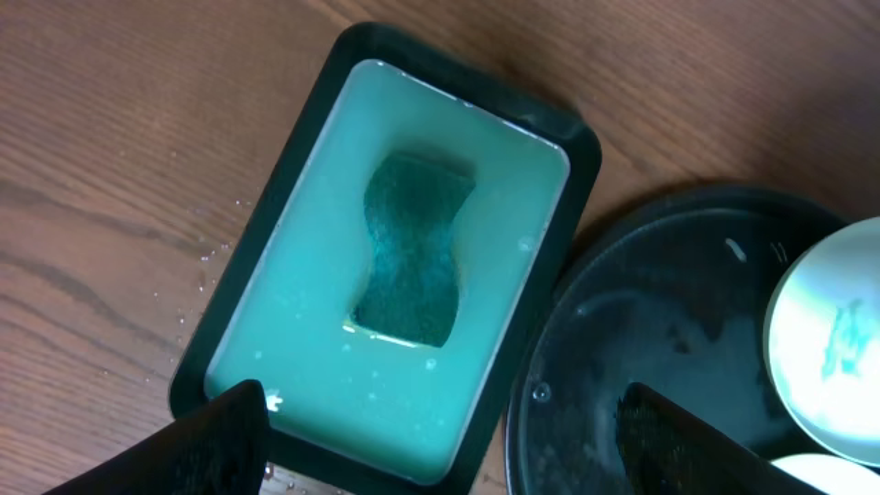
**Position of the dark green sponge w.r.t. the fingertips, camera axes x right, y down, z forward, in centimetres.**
[-1.4, -7.2, 19.2]

